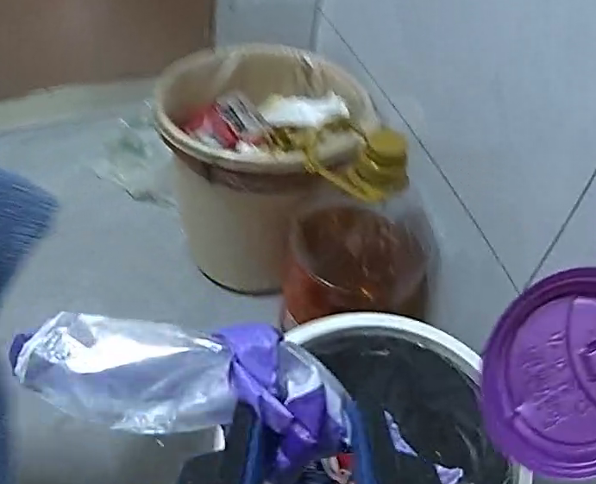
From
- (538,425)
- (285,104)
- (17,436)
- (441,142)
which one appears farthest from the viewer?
(285,104)

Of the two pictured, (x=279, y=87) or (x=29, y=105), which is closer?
(x=279, y=87)

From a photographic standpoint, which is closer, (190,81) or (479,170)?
(479,170)

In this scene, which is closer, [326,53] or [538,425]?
[538,425]

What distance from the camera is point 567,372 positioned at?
0.606 ft

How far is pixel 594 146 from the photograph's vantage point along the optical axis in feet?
1.075

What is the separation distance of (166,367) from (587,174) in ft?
1.091

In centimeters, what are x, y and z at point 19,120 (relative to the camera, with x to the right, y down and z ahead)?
(-58.3, -26.1, 98.1)

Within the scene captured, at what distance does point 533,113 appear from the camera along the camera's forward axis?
0.388 meters

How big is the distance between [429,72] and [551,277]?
39.5cm

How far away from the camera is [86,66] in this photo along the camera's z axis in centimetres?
95.2

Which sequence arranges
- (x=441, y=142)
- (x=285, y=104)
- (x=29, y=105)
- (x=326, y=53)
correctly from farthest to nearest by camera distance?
(x=29, y=105), (x=326, y=53), (x=285, y=104), (x=441, y=142)

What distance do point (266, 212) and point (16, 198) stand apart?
0.351 meters

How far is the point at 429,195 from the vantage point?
57.5 centimetres

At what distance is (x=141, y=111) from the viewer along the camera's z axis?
1039mm

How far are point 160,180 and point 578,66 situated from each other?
73.4 cm

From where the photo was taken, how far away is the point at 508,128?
16.62 inches

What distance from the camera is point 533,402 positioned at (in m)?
0.187

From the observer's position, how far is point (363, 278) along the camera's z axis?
0.553 meters

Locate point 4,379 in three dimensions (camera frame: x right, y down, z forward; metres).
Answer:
(-0.155, 0.070, 0.241)

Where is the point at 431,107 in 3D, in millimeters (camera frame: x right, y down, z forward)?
(143, -146, 544)

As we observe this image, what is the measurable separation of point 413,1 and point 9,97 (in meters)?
0.818
